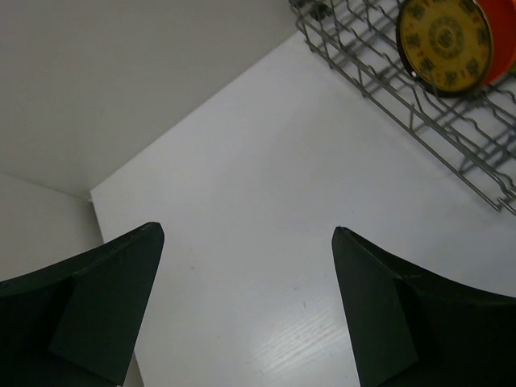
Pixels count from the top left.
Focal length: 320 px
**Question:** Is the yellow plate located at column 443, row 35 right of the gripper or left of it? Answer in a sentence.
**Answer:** To grasp the yellow plate located at column 443, row 35, the jaws have to slide right.

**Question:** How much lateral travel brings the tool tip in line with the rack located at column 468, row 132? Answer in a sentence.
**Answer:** The lateral shift required before the jaws line up with the rack located at column 468, row 132 is 29.2 centimeters right.

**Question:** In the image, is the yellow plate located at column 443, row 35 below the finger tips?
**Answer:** No.

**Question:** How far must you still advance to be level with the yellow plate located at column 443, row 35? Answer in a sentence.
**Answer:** Projected onto the approach axis, the distance from the fingertips to the yellow plate located at column 443, row 35 comes to 34.0 centimeters.

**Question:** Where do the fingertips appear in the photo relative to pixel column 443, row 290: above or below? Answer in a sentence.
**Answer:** In the photo, the fingertips are above pixel column 443, row 290.

